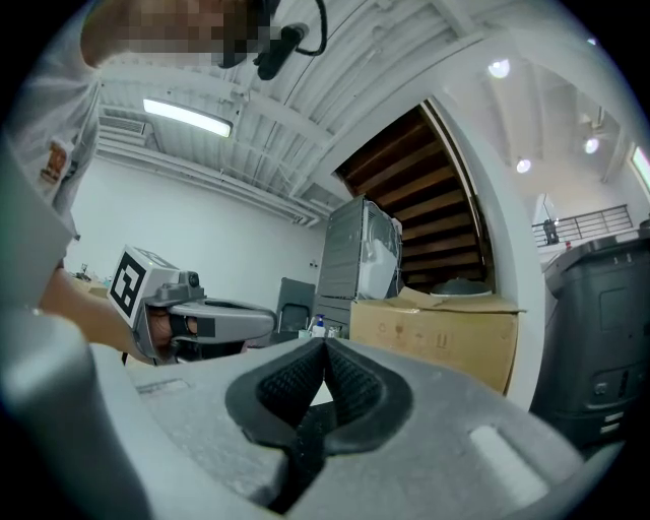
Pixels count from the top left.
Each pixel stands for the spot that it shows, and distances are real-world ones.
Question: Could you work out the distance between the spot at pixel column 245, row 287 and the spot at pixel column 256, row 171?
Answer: 195.9 cm.

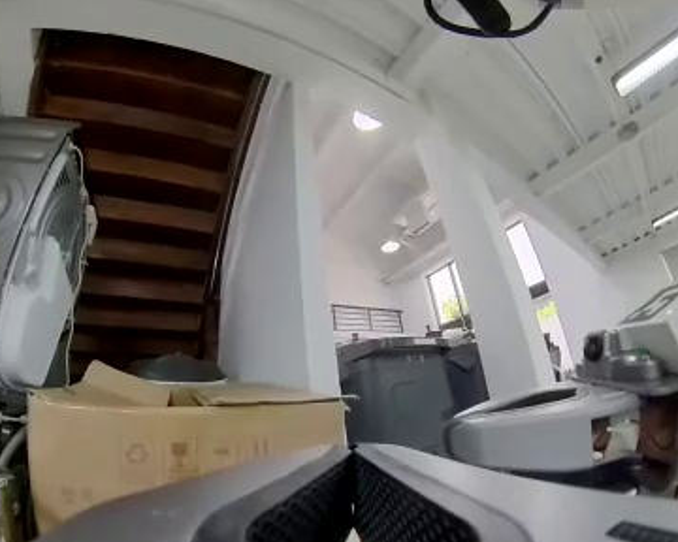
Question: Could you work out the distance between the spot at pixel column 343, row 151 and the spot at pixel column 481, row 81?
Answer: 121.6 cm.

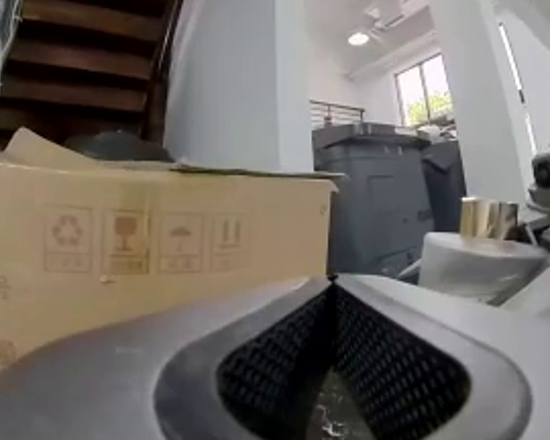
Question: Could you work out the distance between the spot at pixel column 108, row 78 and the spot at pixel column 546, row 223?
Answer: 243.6 cm.

